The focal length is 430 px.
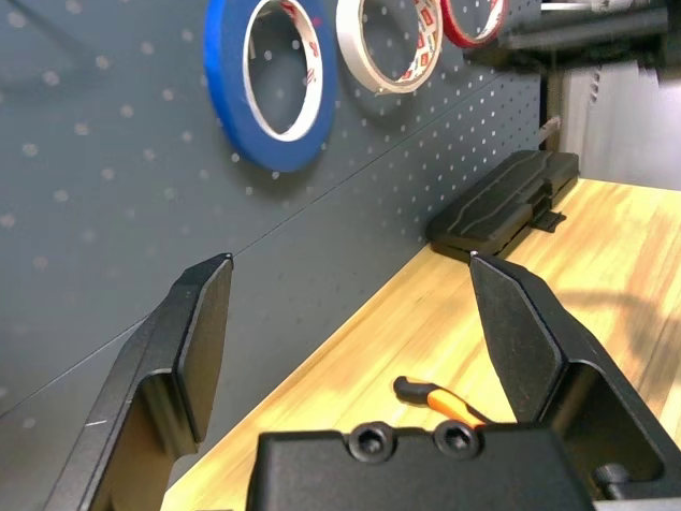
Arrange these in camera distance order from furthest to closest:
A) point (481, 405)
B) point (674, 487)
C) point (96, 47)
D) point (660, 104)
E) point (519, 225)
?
point (660, 104)
point (519, 225)
point (481, 405)
point (96, 47)
point (674, 487)

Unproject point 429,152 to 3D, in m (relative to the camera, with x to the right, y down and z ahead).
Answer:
(0.089, -0.104, 0.429)

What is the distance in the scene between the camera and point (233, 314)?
0.992 ft

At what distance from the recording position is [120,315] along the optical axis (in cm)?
24.4

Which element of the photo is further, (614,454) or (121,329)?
(121,329)

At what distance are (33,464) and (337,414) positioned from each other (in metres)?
0.188

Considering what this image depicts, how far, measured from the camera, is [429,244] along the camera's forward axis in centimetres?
48.1

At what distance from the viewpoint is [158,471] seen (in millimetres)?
82

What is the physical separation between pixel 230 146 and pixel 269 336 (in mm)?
149

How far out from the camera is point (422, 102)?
40.1cm

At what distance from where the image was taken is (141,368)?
3.07 inches

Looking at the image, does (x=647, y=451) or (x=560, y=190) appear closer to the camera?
(x=647, y=451)

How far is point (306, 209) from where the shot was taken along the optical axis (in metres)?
0.329

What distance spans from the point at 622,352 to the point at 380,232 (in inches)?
8.65

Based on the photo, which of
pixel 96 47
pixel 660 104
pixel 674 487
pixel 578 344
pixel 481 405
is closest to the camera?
pixel 674 487

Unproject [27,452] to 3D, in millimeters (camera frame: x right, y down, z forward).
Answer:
(-168, 106, 224)

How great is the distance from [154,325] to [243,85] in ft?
0.656

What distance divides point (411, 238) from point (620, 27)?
278 millimetres

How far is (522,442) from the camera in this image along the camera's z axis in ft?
0.200

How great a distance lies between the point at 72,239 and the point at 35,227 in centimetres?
1.7

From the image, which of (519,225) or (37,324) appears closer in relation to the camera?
(37,324)

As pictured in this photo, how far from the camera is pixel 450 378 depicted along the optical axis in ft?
1.075

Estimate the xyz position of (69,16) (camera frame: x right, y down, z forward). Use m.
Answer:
(-0.126, -0.111, 0.195)
